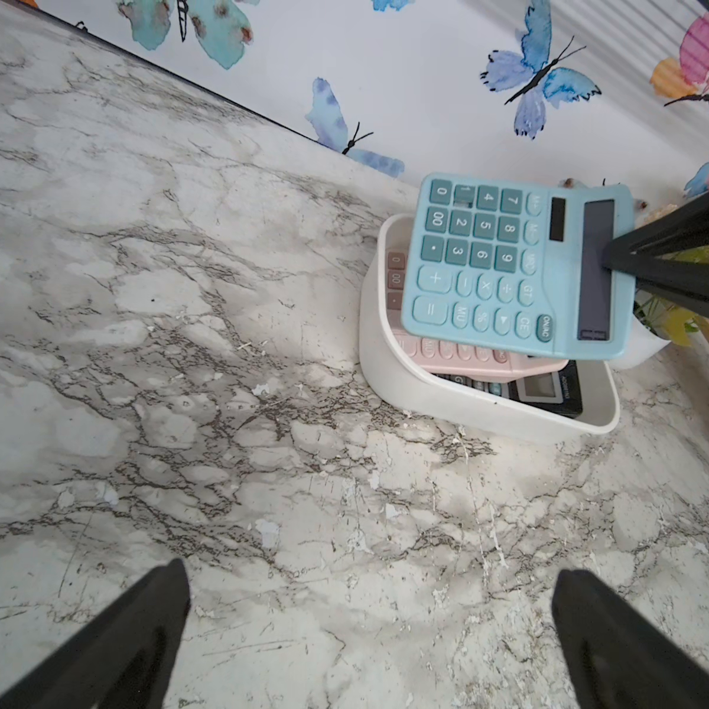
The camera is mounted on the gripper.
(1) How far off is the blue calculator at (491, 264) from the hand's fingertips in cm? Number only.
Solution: 20.5
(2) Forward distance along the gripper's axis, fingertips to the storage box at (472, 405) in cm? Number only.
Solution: 18.8
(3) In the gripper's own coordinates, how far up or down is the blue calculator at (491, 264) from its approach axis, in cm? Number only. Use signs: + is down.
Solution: -2.5
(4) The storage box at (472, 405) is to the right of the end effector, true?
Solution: yes
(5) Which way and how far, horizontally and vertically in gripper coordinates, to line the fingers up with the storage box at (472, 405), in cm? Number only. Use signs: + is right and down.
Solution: 7.7, 7.4
